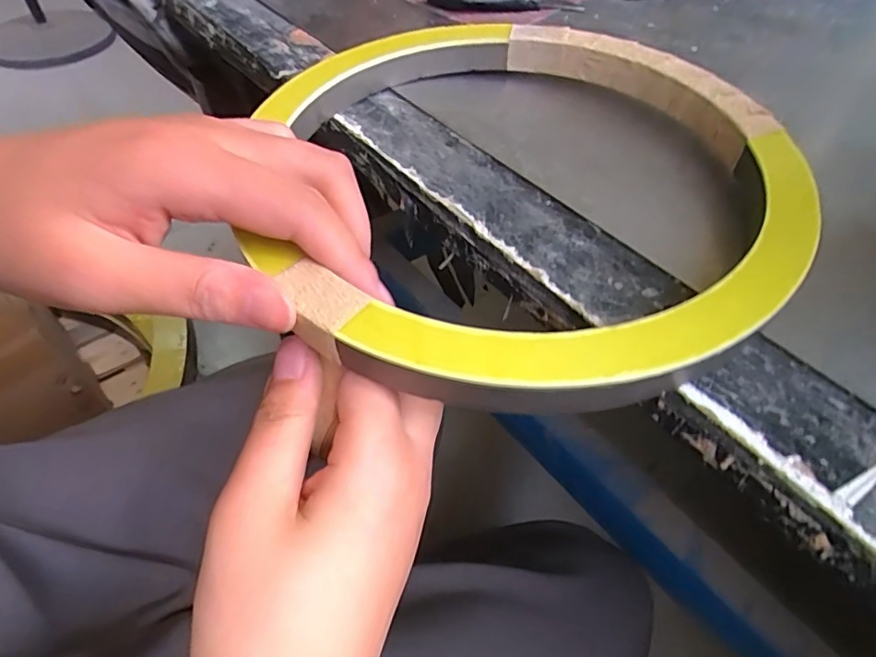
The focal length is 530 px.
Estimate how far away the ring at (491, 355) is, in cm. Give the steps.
Edge pixels: (254, 116), (773, 116)
True size ~ 21.3 cm
Size in pixels = 773 - 254 = 519 px
Depth = focal length * true size / size in pixels = 530 * 21.3 / 519 = 21.8 cm
